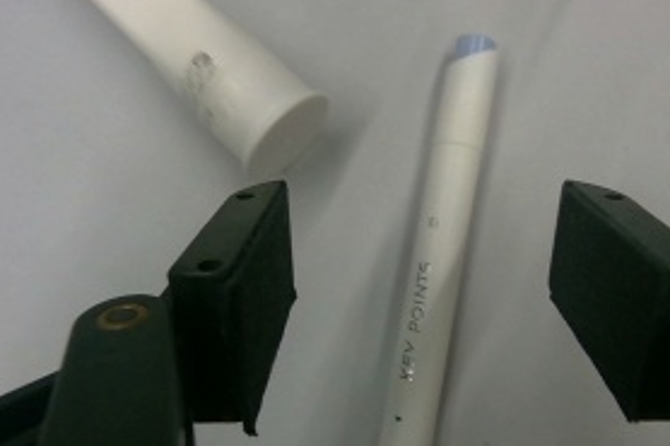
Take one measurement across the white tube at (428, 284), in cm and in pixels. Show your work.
True span ~ 1.2 cm
Endpoints: (409, 281), (456, 289)
Span in the image = sqrt((456 - 409)**2 + (289 - 281)**2) = 48 px
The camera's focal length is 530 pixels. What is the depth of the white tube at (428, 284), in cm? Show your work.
Depth = focal length * true span / span in the image = 530 * 1.2 / 48 = 13.2 cm
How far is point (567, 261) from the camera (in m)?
0.101
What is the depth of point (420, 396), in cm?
12.5
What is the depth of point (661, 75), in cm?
13.7
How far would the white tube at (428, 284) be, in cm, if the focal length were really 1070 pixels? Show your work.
Depth = focal length * true span / span in the image = 1070 * 1.2 / 48 = 26.8 cm
